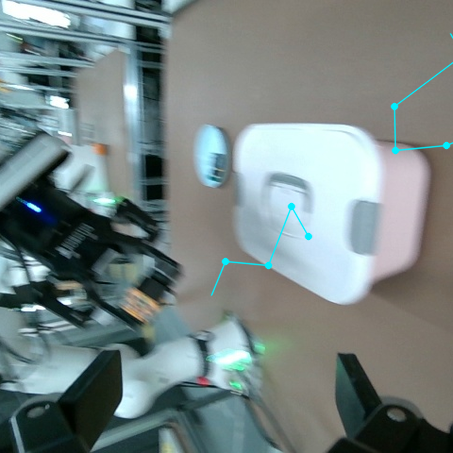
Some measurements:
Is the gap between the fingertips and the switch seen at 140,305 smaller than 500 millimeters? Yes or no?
Yes
